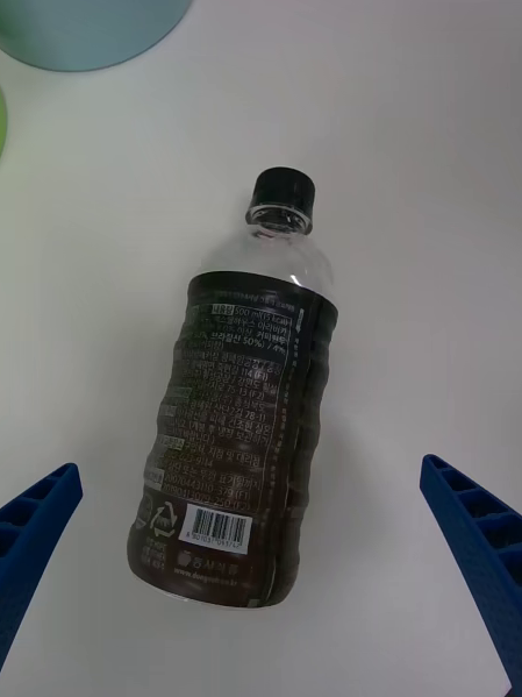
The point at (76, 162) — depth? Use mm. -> 276
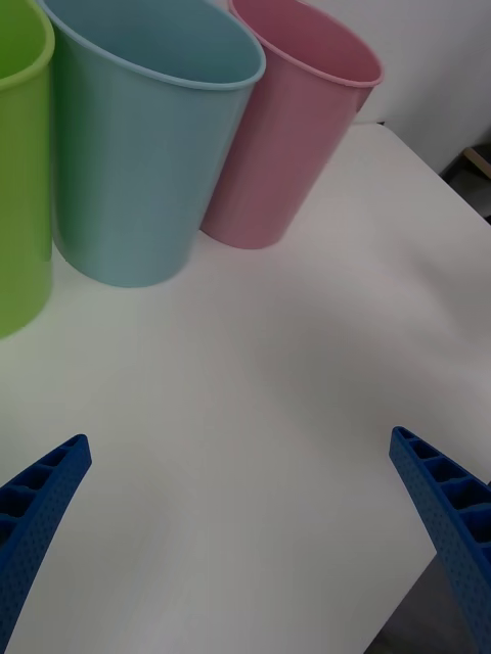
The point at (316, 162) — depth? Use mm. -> 438
